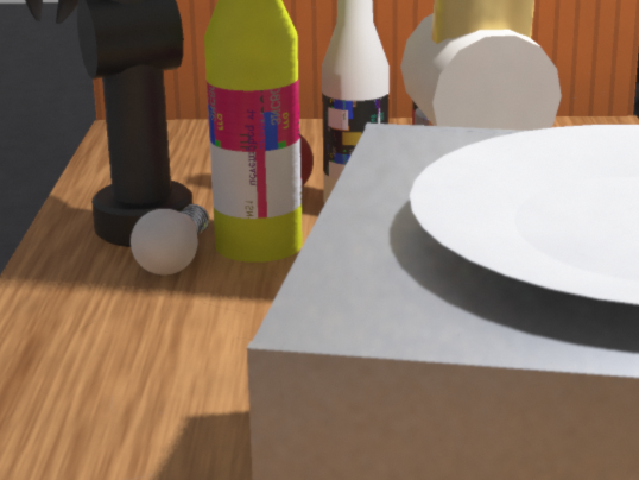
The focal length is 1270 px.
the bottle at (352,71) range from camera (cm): 111
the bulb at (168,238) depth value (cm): 103
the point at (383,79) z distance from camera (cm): 112
